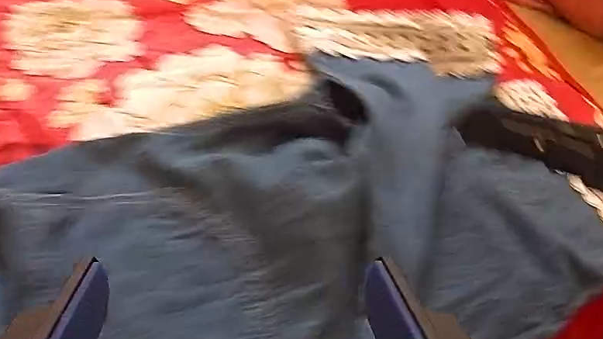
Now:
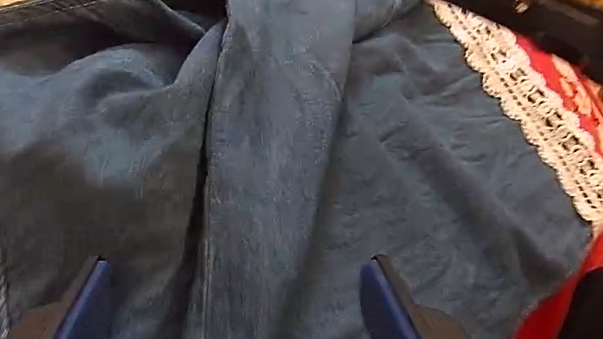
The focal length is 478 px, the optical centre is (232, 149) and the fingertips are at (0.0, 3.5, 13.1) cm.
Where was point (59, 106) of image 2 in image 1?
[283, 168]
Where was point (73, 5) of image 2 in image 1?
[273, 112]
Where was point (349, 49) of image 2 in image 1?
[444, 135]
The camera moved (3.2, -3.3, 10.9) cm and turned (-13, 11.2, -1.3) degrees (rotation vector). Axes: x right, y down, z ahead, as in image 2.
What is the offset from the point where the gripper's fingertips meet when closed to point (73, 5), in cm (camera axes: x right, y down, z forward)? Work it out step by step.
Same point in image 1: (273, 112)
Lens distortion: too large to triangulate
Depth by eye ≈ 16.3 cm
Right of the camera ≈ -5.8 cm
Down from the camera ≈ -5.3 cm
Offset = (right, down, depth) − fingertips = (-5.8, -5.3, 16.3) − (0.0, 3.5, 13.1) = (-5.8, -8.8, 3.2) cm
Between the fingers? no
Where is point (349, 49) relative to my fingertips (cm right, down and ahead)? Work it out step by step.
Same point in image 1: (444, 135)
Lens distortion: too large to triangulate
Depth by eye ≈ 20.9 cm
Right of the camera ≈ 5.3 cm
Down from the camera ≈ -4.6 cm
Offset = (right, down, depth) − fingertips = (5.3, -4.6, 20.9) − (0.0, 3.5, 13.1) = (5.3, -8.1, 7.8) cm
Between the fingers? no
